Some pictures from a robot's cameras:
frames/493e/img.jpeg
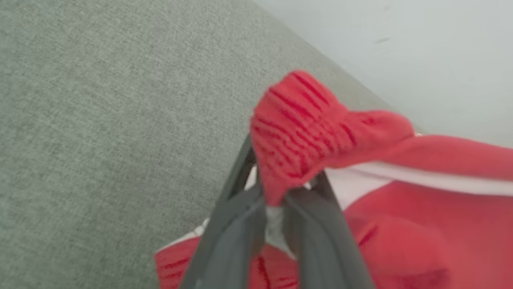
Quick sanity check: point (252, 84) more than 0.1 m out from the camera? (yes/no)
Yes
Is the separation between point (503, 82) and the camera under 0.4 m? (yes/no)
No
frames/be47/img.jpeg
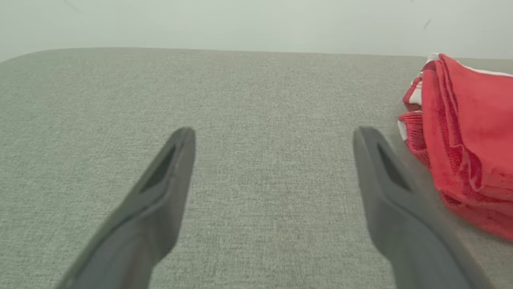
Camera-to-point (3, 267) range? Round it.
0.22 m
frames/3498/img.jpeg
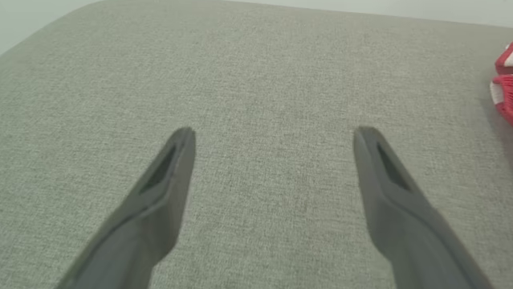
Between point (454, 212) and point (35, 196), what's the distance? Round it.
0.24 m
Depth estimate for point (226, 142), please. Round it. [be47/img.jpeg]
0.30 m
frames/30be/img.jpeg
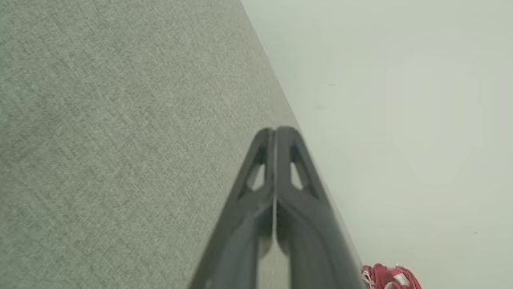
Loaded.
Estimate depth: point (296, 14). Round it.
0.60 m
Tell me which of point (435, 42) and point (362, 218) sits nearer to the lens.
Point (435, 42)
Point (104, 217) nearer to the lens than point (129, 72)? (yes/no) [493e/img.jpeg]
Yes
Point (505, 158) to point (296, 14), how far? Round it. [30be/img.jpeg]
0.48 m
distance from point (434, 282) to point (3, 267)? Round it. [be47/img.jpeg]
0.24 m
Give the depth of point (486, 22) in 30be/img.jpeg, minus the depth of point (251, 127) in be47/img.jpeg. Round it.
0.25 m
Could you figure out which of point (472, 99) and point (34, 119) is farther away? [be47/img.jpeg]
Point (34, 119)
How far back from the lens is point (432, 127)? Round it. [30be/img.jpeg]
0.68 m
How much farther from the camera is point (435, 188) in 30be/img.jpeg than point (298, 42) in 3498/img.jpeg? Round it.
0.38 m
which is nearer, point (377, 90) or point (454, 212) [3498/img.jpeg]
Point (454, 212)
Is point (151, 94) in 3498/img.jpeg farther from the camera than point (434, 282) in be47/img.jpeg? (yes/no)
Yes
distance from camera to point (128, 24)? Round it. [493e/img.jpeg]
0.19 m
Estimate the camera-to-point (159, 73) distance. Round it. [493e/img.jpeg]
0.19 m
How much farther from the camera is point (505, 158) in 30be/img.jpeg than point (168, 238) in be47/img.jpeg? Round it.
0.61 m
